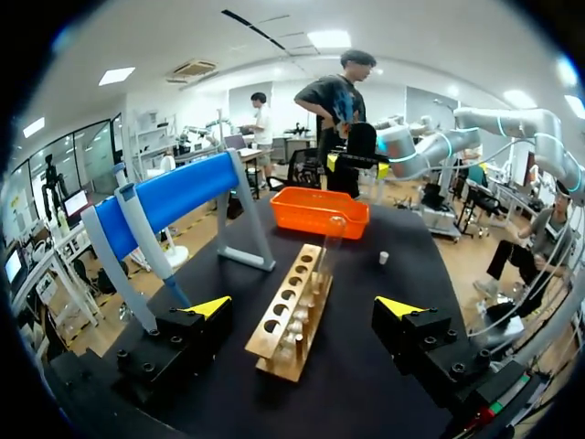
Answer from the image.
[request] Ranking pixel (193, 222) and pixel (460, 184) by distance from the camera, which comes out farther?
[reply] pixel (460, 184)
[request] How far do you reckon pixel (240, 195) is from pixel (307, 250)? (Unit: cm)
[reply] about 17 centimetres
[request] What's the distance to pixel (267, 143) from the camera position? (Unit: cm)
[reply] about 276 centimetres
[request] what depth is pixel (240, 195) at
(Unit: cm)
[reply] about 37 centimetres
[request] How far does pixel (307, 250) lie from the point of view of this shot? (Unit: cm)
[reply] about 38 centimetres
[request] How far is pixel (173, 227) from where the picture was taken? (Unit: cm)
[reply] about 214 centimetres
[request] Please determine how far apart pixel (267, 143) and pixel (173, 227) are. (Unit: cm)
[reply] about 185 centimetres
